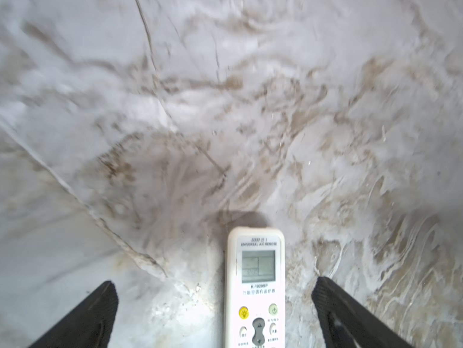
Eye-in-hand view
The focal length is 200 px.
Along the gripper's axis, how far is the white remote control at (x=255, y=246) ahead of the jaws? In centimeters, please. Roughly is fine.
Answer:
6
What's the horizontal offset of the white remote control from the tool tip in this view? In centimeters, please. Roughly is fine.
Answer:
right: 3
